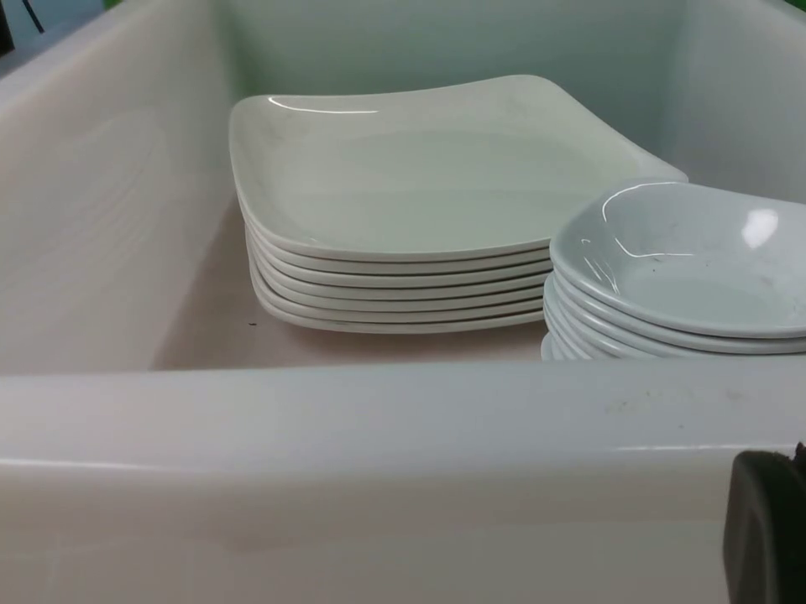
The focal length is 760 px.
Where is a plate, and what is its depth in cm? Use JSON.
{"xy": [433, 174], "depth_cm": 45.7}
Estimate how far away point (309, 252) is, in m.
0.343
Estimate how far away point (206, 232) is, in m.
0.475
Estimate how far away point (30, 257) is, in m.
0.288
